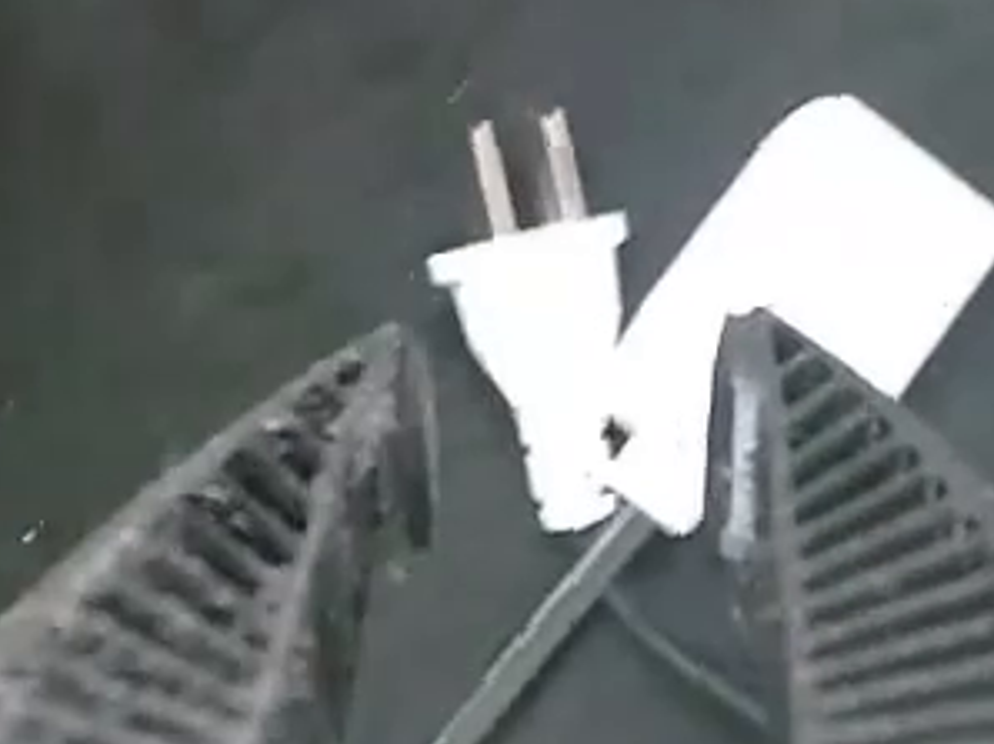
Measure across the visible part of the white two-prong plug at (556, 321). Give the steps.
Actual size ≈ 2.1 cm
Edge pixels: (459, 318), (619, 324)
Apparent size = √((619 − 459)² + (324 − 318)²) = 160 px
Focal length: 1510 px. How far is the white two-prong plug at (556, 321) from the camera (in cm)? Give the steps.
Depth = focal length × actual size ÷ apparent size = 1510 × 2.1 ÷ 160 = 19.8 cm
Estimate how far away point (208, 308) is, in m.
0.20
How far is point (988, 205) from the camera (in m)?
0.21
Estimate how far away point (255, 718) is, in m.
0.09
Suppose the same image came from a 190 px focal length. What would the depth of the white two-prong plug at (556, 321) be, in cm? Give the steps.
Depth = focal length × actual size ÷ apparent size = 190 × 2.1 ÷ 160 = 2.5 cm
